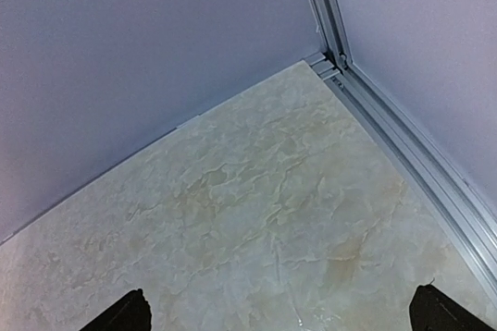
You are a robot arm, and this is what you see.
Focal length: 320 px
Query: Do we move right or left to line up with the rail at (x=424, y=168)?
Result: right
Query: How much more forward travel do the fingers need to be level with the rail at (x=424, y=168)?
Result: approximately 0.209m
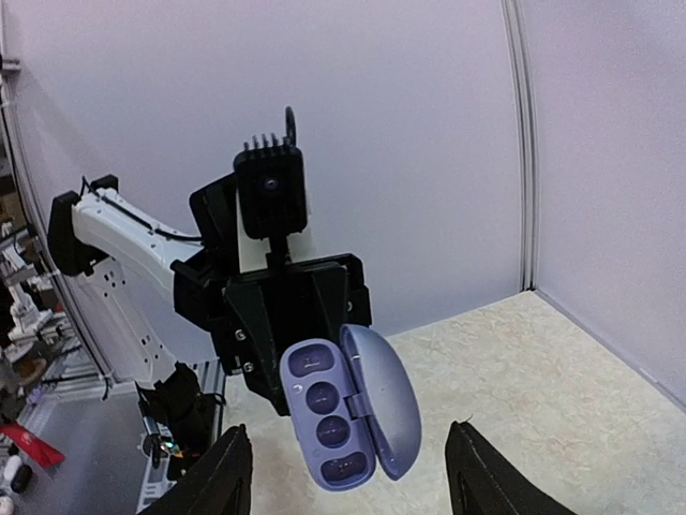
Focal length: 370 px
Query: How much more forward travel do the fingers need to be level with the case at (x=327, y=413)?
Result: approximately 0.030m
